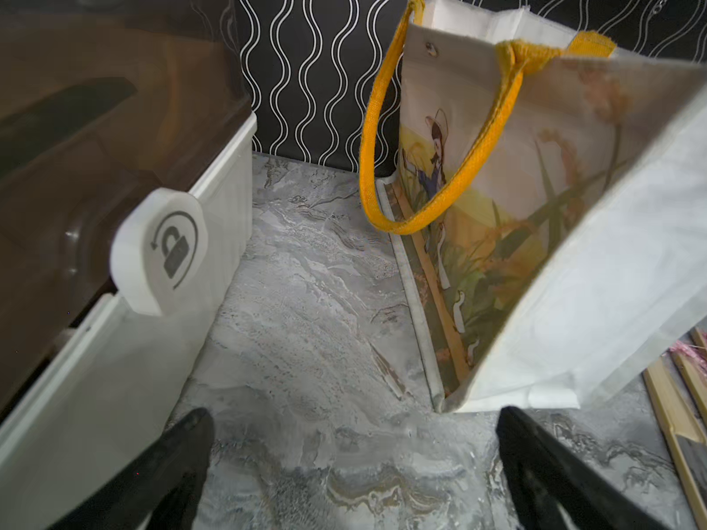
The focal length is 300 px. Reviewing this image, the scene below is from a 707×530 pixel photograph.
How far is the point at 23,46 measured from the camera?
92mm

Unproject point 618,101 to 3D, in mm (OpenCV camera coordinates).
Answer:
(112, -65, 120)

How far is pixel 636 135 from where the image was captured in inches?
4.62

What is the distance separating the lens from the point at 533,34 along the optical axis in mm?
297

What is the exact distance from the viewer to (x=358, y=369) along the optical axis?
0.860 feet

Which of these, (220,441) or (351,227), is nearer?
(220,441)

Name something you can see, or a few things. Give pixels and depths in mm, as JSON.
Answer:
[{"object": "bag", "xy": [584, 230], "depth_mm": 136}]

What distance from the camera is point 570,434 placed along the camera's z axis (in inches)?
10.25

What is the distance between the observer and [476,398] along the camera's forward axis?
237 mm

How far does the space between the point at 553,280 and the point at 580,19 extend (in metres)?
0.39

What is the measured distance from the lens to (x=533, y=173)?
168 millimetres

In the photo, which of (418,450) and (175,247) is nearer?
(175,247)

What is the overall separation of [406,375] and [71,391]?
8.69 inches

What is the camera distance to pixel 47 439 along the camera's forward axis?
0.341 feet

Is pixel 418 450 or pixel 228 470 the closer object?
pixel 228 470

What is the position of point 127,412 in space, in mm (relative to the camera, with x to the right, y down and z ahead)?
(-111, 68, 151)

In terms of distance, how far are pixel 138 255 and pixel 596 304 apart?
0.23 m

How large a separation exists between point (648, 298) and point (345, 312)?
22.1cm
